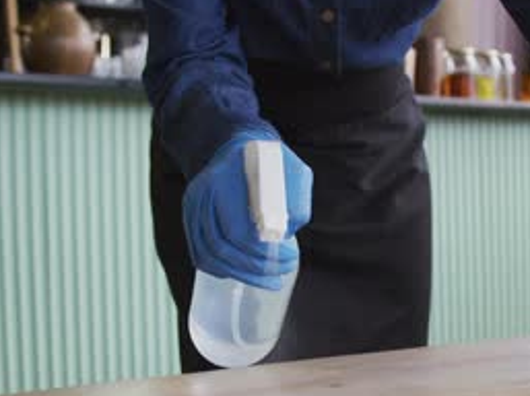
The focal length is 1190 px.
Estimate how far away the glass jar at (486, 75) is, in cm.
334.0
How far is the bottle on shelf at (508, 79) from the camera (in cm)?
346.5
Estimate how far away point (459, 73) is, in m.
3.287
